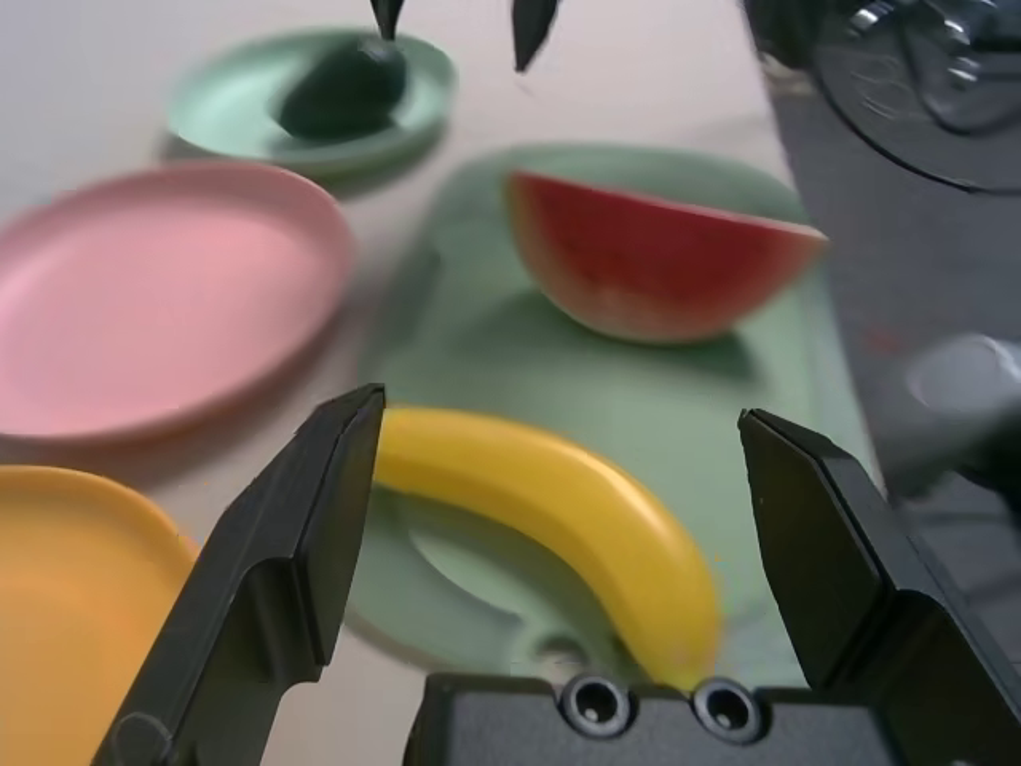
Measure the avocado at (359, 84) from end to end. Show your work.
True size ~ 8.2 cm
Edges: (305, 137), (397, 49)
Size in pixels = sqrt((397 - 305)**2 + (137 - 49)**2) = 127 px
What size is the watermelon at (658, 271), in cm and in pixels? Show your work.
True size ~ 10.4 cm
Edges: (517, 244), (774, 294)
Size in pixels = sqrt((774 - 517)**2 + (294 - 244)**2) = 262 px
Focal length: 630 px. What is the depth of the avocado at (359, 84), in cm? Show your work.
Depth = focal length * true size / size in pixels = 630 * 8.2 / 127 = 40.7 cm
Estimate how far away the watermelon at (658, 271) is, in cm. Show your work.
Depth = focal length * true size / size in pixels = 630 * 10.4 / 262 = 25.0 cm
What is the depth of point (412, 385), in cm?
27.9
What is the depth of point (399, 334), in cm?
30.0
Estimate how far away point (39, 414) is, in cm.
25.9
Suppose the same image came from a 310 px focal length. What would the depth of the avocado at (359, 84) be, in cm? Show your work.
Depth = focal length * true size / size in pixels = 310 * 8.2 / 127 = 20.0 cm
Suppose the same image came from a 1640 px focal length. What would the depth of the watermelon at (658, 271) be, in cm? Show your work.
Depth = focal length * true size / size in pixels = 1640 * 10.4 / 262 = 65.1 cm
